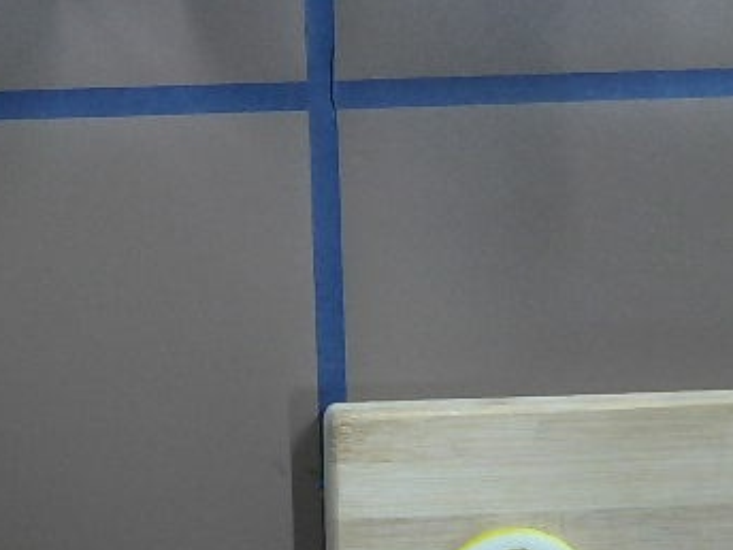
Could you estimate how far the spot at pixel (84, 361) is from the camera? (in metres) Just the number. 0.331
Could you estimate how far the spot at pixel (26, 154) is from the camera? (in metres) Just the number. 0.325
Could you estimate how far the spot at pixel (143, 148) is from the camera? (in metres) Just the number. 0.331
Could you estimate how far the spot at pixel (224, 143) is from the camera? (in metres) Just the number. 0.336
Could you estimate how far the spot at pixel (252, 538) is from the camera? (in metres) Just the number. 0.342
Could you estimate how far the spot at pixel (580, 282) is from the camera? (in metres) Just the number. 0.357
